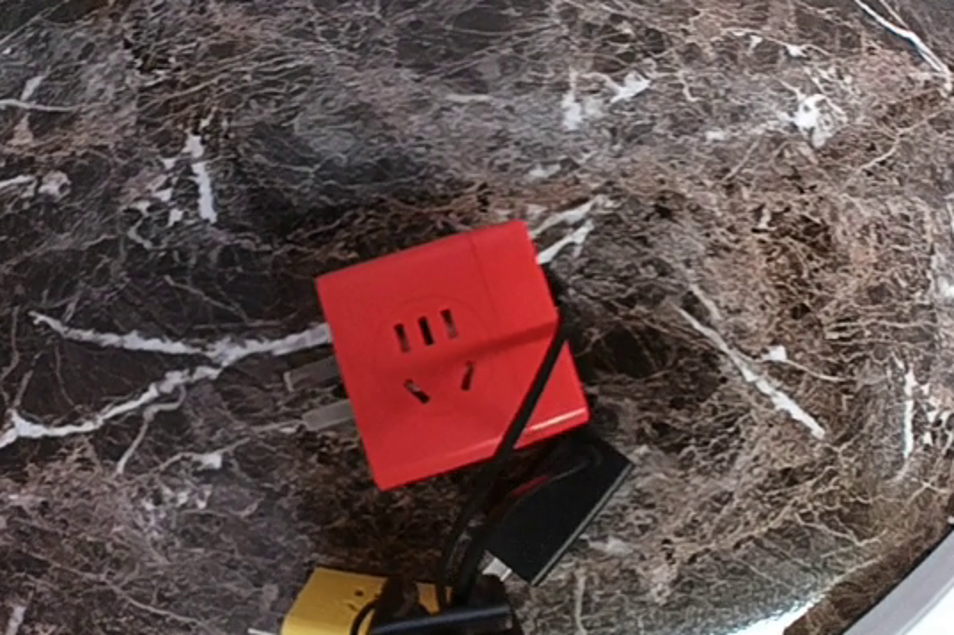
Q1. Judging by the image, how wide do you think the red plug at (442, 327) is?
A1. 5.7 centimetres

